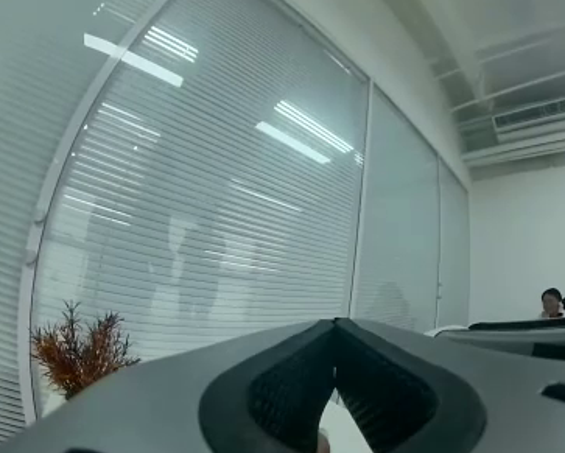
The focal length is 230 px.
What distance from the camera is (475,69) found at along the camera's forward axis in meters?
1.54

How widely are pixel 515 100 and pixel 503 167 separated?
2.707 ft

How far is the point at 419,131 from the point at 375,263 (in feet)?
3.76

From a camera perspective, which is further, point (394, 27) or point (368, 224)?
point (394, 27)

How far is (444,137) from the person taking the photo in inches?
69.35

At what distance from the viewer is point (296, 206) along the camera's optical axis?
0.87m

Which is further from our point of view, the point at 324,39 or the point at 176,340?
the point at 324,39

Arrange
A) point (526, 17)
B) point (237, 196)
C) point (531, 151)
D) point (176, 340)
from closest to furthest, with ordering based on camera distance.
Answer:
point (176, 340), point (237, 196), point (526, 17), point (531, 151)

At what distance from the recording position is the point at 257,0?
0.80 metres

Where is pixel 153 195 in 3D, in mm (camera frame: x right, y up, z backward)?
(-354, 77, -623)

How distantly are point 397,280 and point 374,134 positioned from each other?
2.698 ft

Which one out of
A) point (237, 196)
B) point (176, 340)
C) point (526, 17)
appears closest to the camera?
point (176, 340)

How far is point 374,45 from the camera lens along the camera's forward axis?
1.25m

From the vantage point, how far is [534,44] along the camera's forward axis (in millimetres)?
985

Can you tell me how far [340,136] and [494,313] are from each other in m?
2.25

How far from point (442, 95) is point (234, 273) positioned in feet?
8.98

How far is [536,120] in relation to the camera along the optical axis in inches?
53.30

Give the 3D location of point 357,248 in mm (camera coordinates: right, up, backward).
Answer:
(325, -101, -1001)

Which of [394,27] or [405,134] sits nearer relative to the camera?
[405,134]

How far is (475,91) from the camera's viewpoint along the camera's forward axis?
1725 millimetres

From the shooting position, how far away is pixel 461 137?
2.13 m

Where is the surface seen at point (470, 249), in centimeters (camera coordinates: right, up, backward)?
(190.6, -29.5, -193.2)

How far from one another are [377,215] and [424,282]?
0.63m
